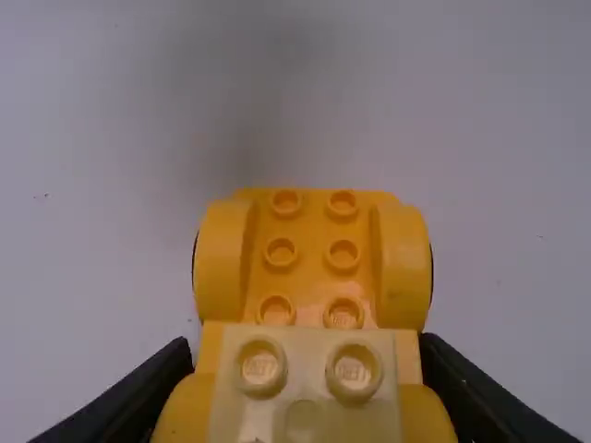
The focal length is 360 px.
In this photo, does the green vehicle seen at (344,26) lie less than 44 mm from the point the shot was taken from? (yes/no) I'd need a view that shows the green vehicle, and this one doesn't.
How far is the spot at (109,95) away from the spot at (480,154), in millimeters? 161 mm
